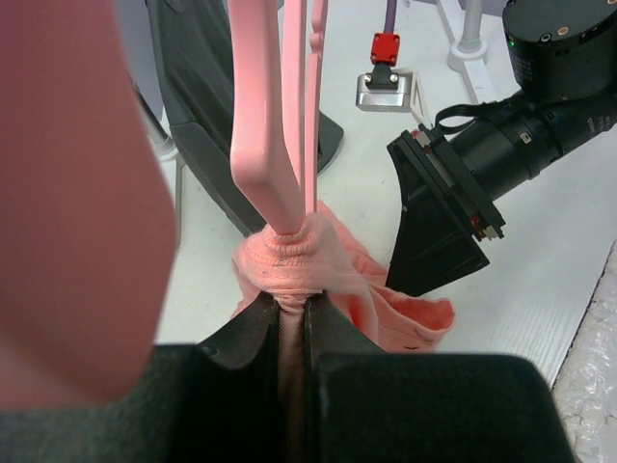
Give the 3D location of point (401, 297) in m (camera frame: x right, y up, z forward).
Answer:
(0.061, -0.044, 0.263)

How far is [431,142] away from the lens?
252 millimetres

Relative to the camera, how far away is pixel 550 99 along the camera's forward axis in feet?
0.75

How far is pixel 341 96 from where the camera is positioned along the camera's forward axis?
625 mm

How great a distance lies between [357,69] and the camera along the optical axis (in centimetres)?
65.2

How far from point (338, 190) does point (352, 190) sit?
0.063 ft

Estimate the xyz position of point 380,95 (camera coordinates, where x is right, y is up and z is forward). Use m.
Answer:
(0.049, 0.103, 0.278)

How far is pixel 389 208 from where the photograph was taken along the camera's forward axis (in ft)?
1.64

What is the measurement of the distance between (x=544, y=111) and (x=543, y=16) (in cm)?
6.7

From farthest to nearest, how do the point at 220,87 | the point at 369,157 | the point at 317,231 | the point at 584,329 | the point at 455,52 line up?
the point at 455,52 → the point at 369,157 → the point at 220,87 → the point at 584,329 → the point at 317,231

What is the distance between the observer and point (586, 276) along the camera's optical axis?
40.7 centimetres

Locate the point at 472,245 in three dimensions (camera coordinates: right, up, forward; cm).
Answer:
(10.3, -0.7, 24.4)

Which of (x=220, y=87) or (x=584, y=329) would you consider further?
(x=220, y=87)

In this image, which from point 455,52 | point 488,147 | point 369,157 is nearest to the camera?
point 488,147

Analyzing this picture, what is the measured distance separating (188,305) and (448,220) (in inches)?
14.19

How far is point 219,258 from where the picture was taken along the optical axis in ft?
1.68

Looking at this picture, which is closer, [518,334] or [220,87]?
[518,334]

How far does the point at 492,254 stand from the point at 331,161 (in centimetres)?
25.6

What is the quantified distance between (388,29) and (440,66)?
0.40 metres

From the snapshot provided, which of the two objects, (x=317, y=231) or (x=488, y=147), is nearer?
(x=317, y=231)

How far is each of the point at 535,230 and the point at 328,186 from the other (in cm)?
26.9

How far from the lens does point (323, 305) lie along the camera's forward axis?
10.7 centimetres

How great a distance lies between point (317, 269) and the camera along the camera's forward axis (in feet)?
0.39
